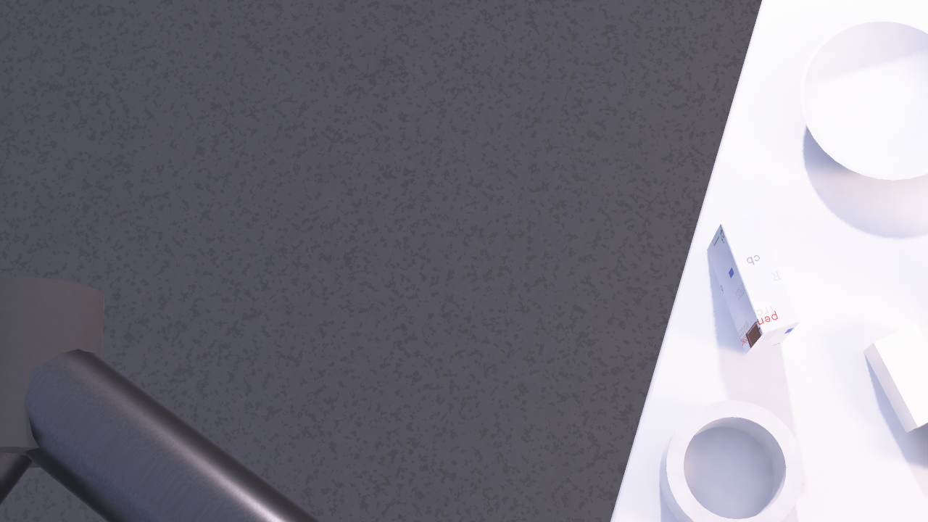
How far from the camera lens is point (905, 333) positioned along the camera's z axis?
111.4 cm

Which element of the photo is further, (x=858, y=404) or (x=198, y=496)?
(x=858, y=404)

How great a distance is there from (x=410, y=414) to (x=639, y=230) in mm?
438

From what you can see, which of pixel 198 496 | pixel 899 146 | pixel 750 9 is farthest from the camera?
pixel 750 9

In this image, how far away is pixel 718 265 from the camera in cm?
114.5

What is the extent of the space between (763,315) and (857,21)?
0.279 metres

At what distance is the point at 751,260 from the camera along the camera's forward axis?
3.568ft

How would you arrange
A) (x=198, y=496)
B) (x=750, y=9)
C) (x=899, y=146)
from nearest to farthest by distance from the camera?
(x=198, y=496) → (x=899, y=146) → (x=750, y=9)

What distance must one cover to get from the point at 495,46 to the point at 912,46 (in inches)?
43.73

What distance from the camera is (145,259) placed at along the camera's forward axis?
2.163 meters

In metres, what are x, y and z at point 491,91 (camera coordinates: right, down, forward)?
(0.042, -0.261, 2.223)

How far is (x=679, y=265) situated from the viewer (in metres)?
2.144

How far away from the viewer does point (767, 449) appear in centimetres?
111.7

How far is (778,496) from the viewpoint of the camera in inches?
42.14

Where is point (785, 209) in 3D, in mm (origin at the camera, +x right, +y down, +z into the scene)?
(262, -42, 1176)

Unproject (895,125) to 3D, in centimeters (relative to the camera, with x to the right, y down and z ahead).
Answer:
(35.6, -11.2, 118.9)

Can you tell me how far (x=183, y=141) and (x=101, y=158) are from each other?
0.414 ft

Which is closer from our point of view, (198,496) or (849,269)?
(198,496)

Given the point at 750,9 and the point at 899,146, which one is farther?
the point at 750,9

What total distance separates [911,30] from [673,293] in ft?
3.214

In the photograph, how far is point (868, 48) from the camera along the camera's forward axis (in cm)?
119.8

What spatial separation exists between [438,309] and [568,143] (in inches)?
12.77

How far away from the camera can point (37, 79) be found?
2.244m
